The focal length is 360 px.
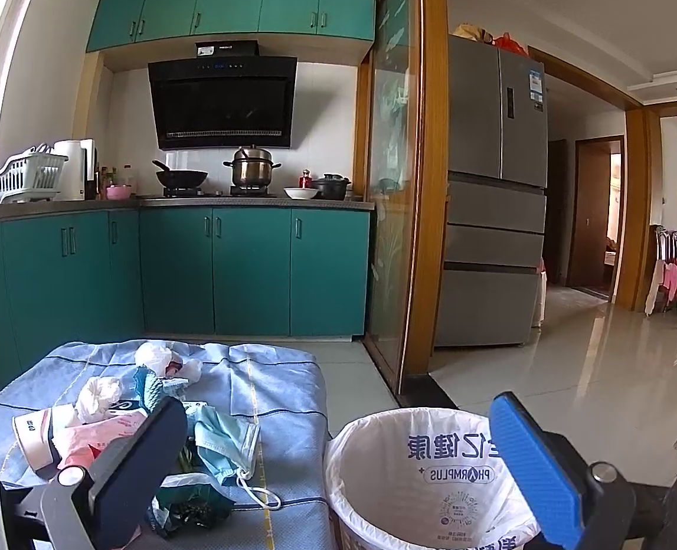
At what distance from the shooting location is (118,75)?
2021 millimetres

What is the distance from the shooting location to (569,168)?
4.133 m

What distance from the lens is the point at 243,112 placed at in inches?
81.32

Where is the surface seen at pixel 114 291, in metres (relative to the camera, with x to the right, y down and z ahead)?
(-1.048, 0.063, 1.469)

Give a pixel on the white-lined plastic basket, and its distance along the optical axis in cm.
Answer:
(428, 508), 46.7 cm

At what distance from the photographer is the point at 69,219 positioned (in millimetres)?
1059

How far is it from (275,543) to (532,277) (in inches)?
85.17

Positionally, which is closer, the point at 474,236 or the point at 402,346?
the point at 402,346

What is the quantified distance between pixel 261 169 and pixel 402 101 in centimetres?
92.3

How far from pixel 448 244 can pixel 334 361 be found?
33.95 inches

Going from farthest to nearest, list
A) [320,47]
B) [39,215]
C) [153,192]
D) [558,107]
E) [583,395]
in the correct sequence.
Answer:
1. [558,107]
2. [153,192]
3. [320,47]
4. [583,395]
5. [39,215]

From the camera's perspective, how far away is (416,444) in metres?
0.493

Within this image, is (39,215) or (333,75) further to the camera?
(333,75)

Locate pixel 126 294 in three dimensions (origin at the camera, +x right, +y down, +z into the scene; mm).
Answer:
(-1069, 84, 1613)

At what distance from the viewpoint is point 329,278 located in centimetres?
199.6

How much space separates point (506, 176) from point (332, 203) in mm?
1002

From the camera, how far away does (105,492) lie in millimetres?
60

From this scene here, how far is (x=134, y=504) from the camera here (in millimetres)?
70
